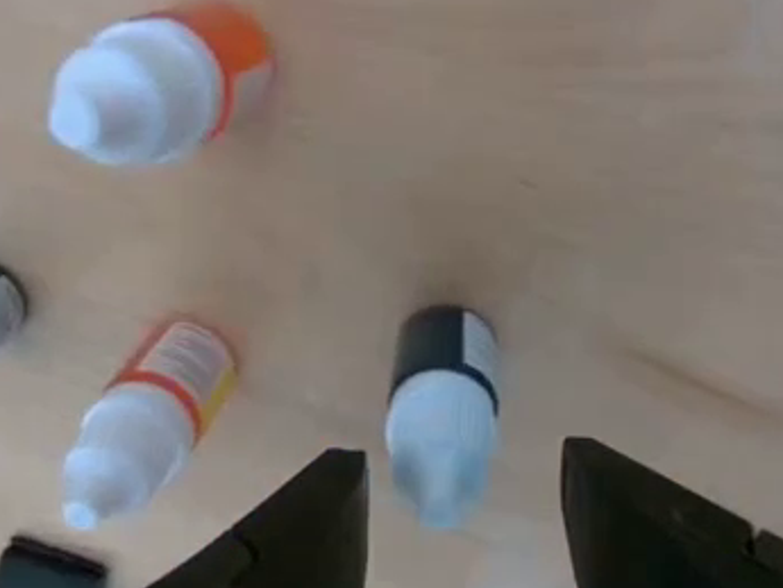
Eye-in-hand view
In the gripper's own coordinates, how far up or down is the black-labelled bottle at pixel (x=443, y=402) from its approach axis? 0.9 centimetres up
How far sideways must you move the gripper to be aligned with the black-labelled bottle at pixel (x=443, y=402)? 0.3 centimetres left
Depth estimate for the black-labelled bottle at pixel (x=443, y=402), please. 10.8 centimetres
